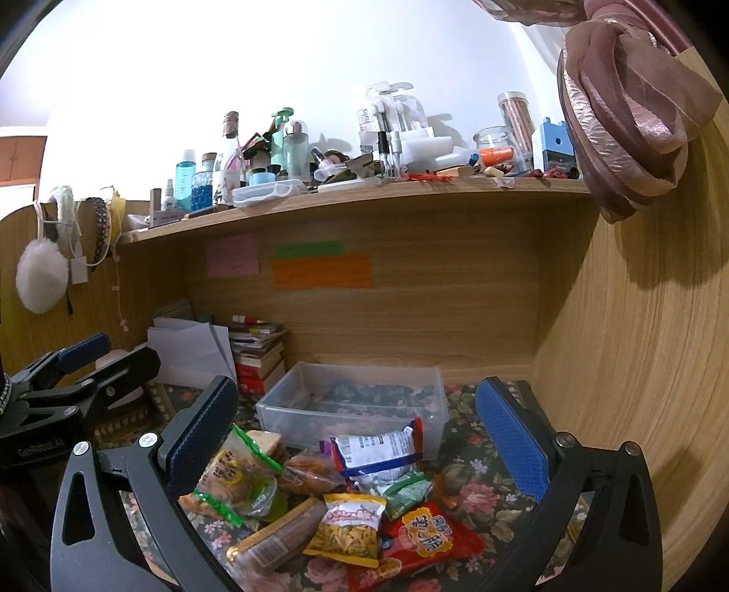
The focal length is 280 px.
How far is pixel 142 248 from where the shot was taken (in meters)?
0.447

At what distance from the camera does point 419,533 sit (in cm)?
18.0

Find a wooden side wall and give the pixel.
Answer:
(638,364)

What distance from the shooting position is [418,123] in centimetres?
39.1

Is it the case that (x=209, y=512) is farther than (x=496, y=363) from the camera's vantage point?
No

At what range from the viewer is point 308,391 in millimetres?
508

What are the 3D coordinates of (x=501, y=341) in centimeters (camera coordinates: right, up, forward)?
(26.8, -7.4, 47.5)

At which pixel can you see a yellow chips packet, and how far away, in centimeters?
[348, 528], 18.4 centimeters

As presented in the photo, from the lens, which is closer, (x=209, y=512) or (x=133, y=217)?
(x=209, y=512)

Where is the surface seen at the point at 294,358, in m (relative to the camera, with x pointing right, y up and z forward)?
(-0.136, -0.120, 0.582)

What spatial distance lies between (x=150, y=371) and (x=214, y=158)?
0.380 metres

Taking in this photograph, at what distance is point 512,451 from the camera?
71mm

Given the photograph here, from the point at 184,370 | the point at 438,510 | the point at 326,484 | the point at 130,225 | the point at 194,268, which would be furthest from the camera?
the point at 194,268

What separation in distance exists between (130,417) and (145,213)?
0.401 meters

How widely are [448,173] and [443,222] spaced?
0.208 m

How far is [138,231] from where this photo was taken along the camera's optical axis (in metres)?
0.362

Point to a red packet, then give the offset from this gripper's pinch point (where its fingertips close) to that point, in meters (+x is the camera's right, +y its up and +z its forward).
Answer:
[428,537], offset (0.059, -0.166, 0.044)

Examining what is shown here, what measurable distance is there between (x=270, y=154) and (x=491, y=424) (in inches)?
21.25

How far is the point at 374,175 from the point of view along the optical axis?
27.2 centimetres

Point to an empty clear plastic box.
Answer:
(355,400)

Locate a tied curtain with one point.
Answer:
(624, 109)

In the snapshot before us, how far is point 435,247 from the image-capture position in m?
0.469

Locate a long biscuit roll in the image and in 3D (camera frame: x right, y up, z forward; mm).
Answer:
(273, 537), at (-74, -207, 175)
